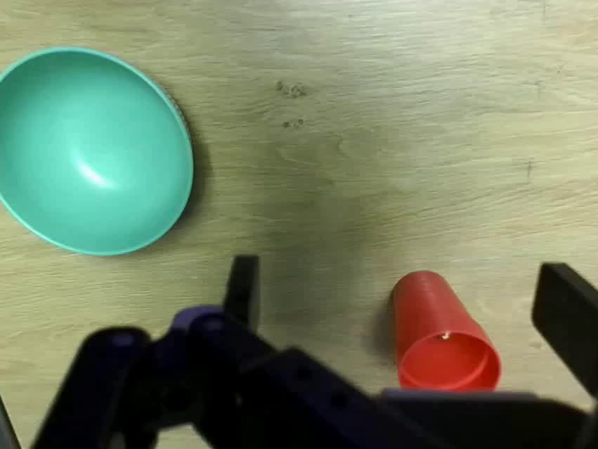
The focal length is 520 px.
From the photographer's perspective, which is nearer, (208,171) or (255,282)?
(255,282)

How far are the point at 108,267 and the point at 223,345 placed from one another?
15.21 inches

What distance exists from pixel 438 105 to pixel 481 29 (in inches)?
2.37

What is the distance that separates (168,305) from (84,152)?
15.5 cm

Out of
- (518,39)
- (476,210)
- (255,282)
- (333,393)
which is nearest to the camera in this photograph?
(333,393)

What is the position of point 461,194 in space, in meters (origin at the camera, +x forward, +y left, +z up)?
(0.432, -0.135, 0.025)

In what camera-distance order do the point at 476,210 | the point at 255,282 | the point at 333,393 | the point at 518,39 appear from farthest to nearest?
the point at 476,210, the point at 518,39, the point at 255,282, the point at 333,393

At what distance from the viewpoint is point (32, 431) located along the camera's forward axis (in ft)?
1.756

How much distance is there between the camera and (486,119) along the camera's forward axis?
1.339ft

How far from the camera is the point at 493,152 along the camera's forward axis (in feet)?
1.372

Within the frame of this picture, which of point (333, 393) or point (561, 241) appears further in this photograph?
point (561, 241)

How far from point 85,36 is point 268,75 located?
0.140 meters

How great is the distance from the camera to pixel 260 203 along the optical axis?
43.7cm

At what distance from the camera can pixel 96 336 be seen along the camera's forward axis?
0.353ft

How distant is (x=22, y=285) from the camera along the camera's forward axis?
470mm

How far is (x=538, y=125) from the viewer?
40.9 centimetres

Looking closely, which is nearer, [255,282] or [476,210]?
[255,282]

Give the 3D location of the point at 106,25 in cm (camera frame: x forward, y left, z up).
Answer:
(38.5, 14.4, 14.9)

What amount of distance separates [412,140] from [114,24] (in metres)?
0.245

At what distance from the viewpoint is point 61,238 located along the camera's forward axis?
39.7 centimetres

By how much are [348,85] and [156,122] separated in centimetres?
15.3

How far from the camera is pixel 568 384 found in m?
0.502

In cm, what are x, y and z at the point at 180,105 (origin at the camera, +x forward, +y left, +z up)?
(40.7, 9.4, 9.4)
